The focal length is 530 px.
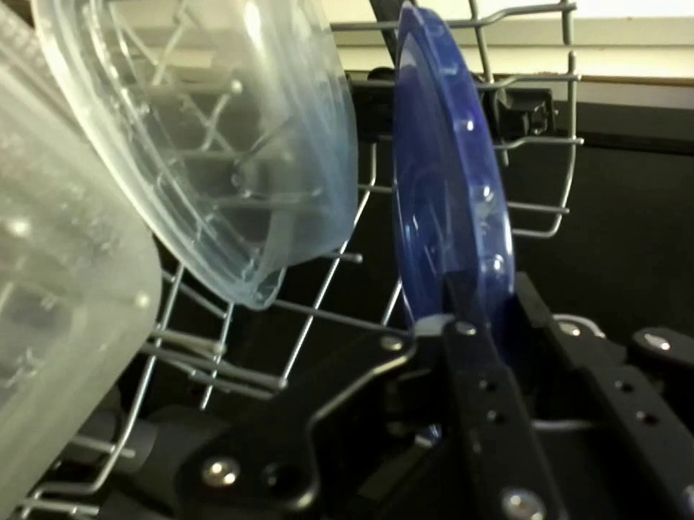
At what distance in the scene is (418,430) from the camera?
0.130 meters

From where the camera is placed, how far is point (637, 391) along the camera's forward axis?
0.305 feet

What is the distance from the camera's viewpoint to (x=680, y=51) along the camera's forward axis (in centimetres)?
30.1

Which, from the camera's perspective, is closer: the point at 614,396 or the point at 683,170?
the point at 614,396

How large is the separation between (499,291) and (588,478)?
0.230ft

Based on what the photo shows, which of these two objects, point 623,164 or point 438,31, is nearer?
point 438,31

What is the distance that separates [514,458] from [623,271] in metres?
0.257

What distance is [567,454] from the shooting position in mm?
87

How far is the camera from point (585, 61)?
1.068 ft

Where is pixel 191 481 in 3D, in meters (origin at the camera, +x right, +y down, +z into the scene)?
(-0.023, 0.034, 0.083)

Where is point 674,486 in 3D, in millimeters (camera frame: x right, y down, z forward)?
(45, 31, 68)

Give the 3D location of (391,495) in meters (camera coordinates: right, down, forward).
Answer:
(0.007, 0.037, 0.083)

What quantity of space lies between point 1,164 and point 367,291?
0.239 m

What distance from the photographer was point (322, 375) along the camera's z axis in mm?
111

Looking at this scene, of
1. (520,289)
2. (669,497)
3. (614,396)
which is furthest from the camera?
(520,289)

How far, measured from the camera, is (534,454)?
0.077 meters

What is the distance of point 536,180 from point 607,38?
9.6 cm

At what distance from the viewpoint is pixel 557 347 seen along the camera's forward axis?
0.381 feet

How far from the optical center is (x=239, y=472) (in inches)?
3.38

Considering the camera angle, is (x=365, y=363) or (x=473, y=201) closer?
(x=365, y=363)

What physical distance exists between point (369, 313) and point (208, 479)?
0.267 metres

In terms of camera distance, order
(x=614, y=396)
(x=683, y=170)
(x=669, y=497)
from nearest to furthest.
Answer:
(x=669, y=497)
(x=614, y=396)
(x=683, y=170)
